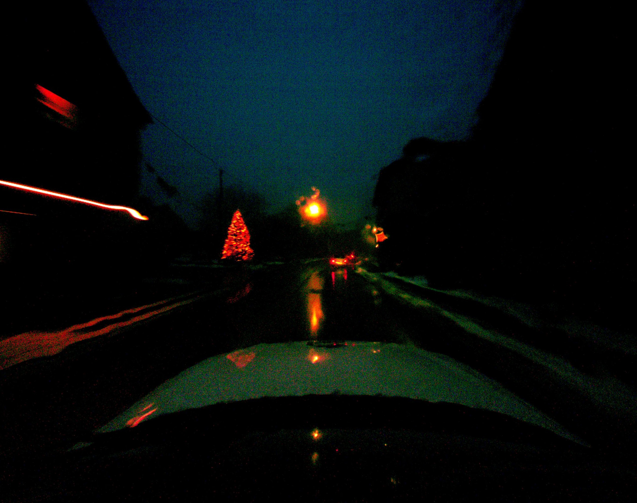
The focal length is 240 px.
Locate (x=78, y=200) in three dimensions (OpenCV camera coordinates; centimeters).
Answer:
(-476, -94, 463)

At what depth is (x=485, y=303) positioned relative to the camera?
6246mm

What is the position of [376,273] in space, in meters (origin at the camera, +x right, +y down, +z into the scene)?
(3.47, 1.55, 15.61)

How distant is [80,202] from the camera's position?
15.8 ft

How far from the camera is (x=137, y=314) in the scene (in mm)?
5258

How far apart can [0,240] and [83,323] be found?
207 centimetres

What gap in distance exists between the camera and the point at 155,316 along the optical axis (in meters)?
5.39

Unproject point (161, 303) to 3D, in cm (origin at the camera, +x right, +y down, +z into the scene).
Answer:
(-411, 134, 608)

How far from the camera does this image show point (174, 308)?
602 cm

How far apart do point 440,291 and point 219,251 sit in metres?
22.8

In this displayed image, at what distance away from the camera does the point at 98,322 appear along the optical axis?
15.4ft

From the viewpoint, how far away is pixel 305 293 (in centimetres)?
874

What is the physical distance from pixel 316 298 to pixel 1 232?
6868 millimetres

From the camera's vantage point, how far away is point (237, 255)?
21965 mm

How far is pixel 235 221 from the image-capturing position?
22.6 meters
